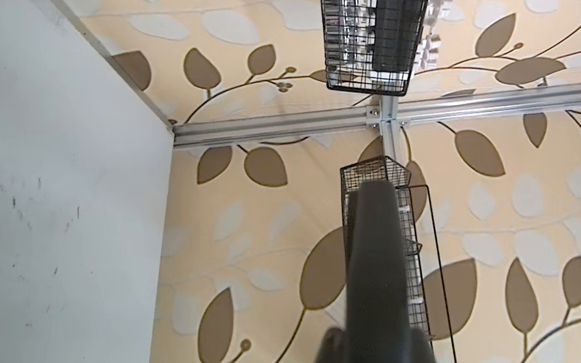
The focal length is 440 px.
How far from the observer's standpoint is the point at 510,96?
31.72 inches

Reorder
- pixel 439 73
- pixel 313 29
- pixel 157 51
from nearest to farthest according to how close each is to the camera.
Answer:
pixel 313 29
pixel 157 51
pixel 439 73

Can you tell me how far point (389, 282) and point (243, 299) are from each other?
0.77 meters

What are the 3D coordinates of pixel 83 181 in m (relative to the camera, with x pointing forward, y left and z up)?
(0.597, 0.243, 0.007)

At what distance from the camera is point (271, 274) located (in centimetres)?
82.2

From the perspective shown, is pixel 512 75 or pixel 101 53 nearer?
pixel 101 53

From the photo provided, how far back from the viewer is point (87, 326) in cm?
59.9

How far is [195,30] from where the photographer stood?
642mm

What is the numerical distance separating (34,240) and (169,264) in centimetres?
35.6

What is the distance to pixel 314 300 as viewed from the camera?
0.80 metres

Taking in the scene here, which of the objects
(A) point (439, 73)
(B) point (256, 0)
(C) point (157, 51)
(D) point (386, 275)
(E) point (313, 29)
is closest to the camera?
(D) point (386, 275)

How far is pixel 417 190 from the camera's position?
80.4 cm

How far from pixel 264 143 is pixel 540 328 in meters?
0.59

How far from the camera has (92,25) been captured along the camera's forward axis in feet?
2.08

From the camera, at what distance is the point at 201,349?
0.81m

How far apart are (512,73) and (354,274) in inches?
32.03

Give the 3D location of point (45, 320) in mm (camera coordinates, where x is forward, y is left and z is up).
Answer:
(529, 240, -125)

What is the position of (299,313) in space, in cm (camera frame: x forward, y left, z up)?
(79.3, -2.4, -20.3)

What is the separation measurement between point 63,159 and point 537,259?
0.73m

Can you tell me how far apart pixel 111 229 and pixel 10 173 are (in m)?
0.18

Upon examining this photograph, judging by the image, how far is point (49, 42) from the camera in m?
0.54

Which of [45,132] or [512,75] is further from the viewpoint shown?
[512,75]

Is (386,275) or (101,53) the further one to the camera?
(101,53)
